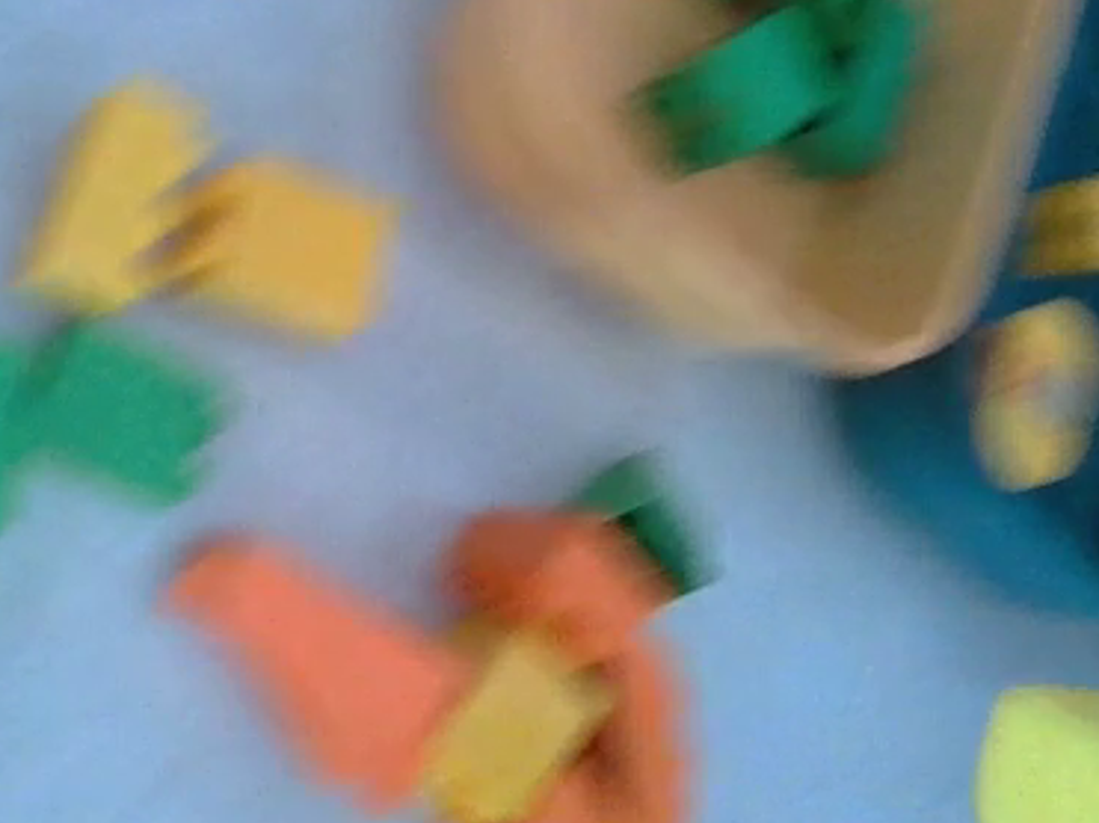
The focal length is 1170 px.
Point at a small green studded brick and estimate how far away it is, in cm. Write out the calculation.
Pixel: (125, 412)
Endpoints: (97, 476), (150, 347)
Size in pixels = √((150 - 97)² + (476 - 347)²) = 139 px
Actual size ≈ 3.1 cm
Distance from the camera = focal length · actual size / size in pixels = 1170 · 3.1 / 139 = 26.1 cm
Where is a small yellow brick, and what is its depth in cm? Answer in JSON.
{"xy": [534, 711], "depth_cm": 28.1}
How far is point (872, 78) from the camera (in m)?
0.36
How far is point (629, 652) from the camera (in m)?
0.29
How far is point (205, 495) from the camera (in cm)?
28.4
